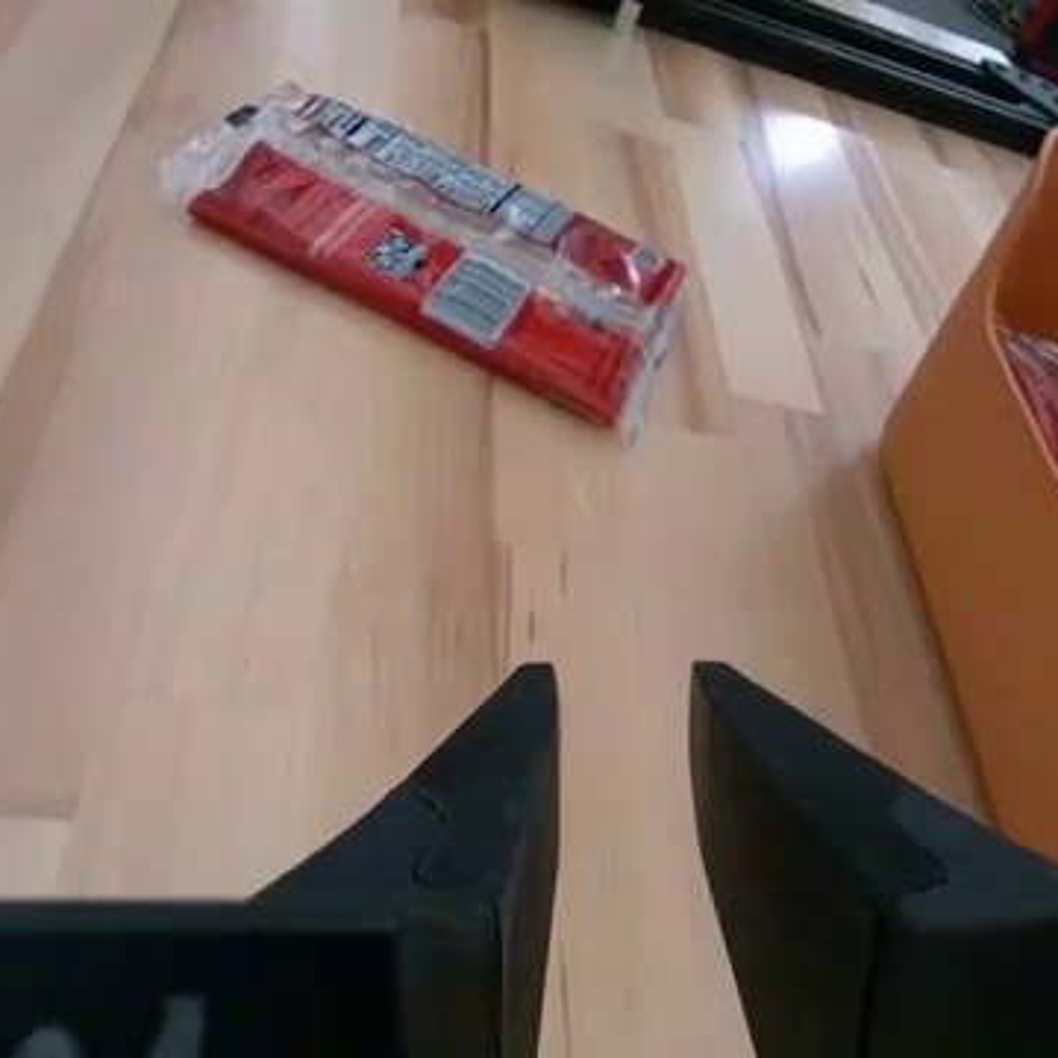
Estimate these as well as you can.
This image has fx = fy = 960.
Before I pick it up, is the barcode at (474, 304) wider than 57 millimetres?

No

How far is the barcode at (474, 304) from me, looking through this camera? Roughly is fine.

322 millimetres

